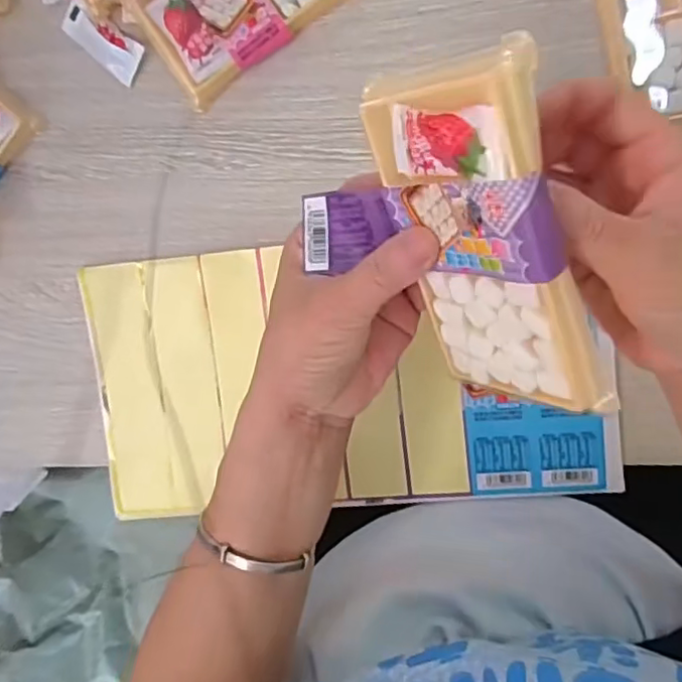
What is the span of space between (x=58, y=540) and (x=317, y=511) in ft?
2.932

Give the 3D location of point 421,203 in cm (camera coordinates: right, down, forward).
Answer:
(3.1, -5.2, 22.7)

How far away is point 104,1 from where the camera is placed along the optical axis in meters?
0.371

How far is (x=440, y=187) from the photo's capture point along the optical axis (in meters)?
0.213

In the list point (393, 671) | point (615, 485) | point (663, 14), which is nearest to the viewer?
point (393, 671)

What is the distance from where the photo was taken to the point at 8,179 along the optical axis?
41.3 cm

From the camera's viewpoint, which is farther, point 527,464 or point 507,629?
point 527,464

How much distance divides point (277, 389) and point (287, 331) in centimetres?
2.7

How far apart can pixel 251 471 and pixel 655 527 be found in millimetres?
281

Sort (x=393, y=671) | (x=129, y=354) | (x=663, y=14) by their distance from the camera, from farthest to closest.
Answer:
(x=129, y=354) → (x=663, y=14) → (x=393, y=671)

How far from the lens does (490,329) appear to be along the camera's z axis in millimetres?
239

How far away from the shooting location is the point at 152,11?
363 mm

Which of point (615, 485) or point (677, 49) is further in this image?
point (615, 485)

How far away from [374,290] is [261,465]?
0.342ft

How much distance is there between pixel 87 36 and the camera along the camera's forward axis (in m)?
0.387

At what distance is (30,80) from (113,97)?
57 millimetres

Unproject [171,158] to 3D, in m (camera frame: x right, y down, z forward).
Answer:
(-0.110, -0.120, 0.396)

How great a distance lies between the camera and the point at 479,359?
25.2 cm

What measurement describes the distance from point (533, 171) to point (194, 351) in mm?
282

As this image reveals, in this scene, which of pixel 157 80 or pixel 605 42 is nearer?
pixel 605 42

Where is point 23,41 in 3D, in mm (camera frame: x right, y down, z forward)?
(-208, -197, 396)

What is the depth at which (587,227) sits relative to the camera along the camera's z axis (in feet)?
0.673

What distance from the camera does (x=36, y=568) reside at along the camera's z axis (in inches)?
41.06
